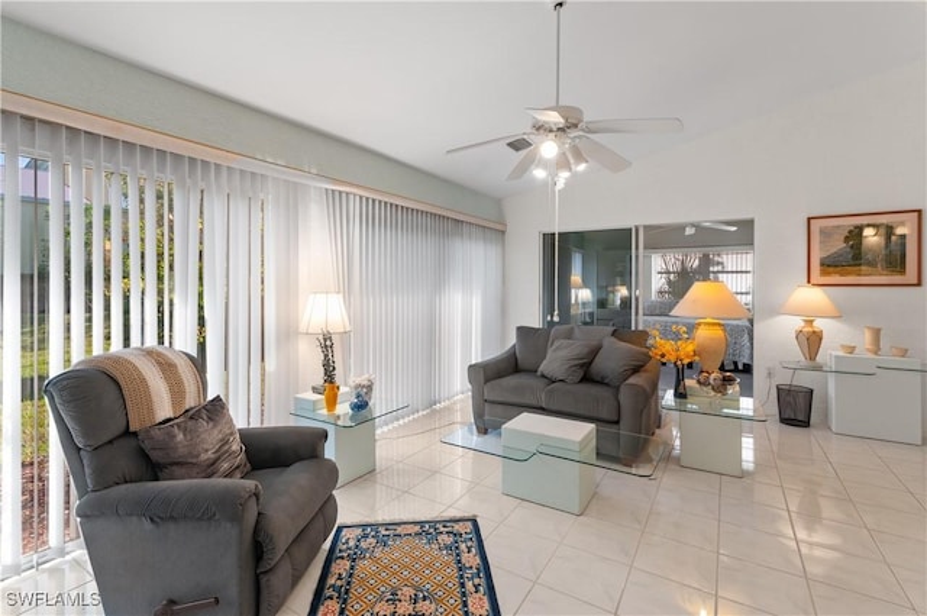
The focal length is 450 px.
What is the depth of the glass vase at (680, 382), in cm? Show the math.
Edge pixels: (679, 362), (680, 399)
True size ~ 27.9 cm
Size in pixels = sqrt((680 - 679)**2 + (399 - 362)**2) = 37 px
Depth = focal length * true size / size in pixels = 450 * 27.9 / 37 = 339.3 cm
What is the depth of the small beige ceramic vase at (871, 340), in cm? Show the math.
Edge pixels: (872, 325), (871, 354)
True size ~ 25.3 cm
Size in pixels = sqrt((872 - 871)**2 + (354 - 325)**2) = 29 px
Depth = focal length * true size / size in pixels = 450 * 25.3 / 29 = 392.6 cm
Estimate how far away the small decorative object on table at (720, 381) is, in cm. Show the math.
Edge pixels: (695, 382), (739, 382)
True size ~ 33.8 cm
Size in pixels = 739 - 695 = 44 px
Depth = focal length * true size / size in pixels = 450 * 33.8 / 44 = 345.7 cm
